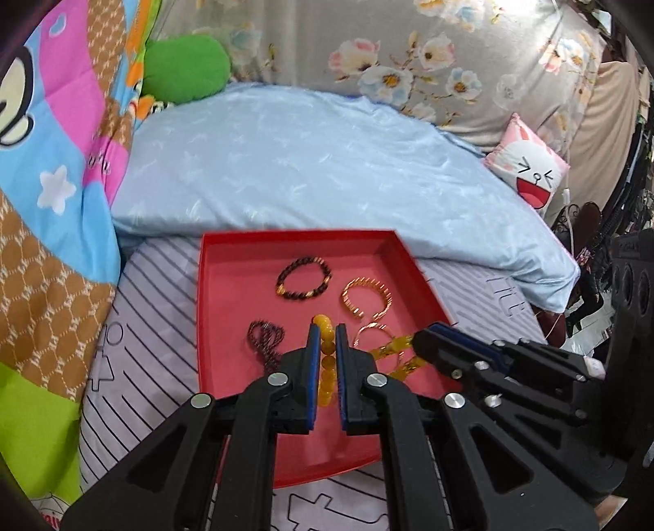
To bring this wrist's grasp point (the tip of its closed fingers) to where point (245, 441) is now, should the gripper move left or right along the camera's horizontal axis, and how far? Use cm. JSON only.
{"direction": "left", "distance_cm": 2.0}

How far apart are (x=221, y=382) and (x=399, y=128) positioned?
0.90 m

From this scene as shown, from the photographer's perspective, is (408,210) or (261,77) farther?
(261,77)

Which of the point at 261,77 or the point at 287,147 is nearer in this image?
the point at 287,147

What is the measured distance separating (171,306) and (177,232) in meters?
0.10

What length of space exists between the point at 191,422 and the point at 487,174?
104.8 centimetres

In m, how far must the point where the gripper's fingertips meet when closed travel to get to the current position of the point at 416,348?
0.06

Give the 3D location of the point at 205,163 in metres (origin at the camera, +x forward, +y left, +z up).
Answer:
(0.342, 0.193, 0.162)

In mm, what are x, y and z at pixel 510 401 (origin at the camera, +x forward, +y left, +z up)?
(72, -77, -57)

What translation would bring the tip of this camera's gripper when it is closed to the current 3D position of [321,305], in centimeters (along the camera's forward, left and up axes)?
(14.3, 0.6, -0.9)

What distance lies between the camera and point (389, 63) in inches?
27.67

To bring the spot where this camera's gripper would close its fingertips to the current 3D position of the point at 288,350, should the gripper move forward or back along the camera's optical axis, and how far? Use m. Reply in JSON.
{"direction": "forward", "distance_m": 0.099}

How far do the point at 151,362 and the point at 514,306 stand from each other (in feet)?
1.73

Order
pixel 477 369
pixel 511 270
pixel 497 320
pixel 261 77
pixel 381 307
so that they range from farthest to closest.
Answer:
pixel 261 77 > pixel 511 270 > pixel 497 320 > pixel 381 307 > pixel 477 369

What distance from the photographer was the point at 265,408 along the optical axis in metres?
0.06

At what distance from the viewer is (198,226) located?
27.1cm

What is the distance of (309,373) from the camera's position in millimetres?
82

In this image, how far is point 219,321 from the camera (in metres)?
0.23

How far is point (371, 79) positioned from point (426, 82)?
23.3 cm

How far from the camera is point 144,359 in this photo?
180 millimetres

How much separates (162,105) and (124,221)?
0.52m

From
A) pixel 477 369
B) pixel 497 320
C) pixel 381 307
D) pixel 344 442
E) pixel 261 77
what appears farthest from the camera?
pixel 261 77

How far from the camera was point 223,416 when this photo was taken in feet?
0.21

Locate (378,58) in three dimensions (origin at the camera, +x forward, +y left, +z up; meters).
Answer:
(0.689, -0.193, 0.773)

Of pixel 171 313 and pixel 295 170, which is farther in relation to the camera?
pixel 295 170

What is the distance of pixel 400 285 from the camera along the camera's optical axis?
0.31 meters

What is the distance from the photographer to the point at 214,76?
592 mm
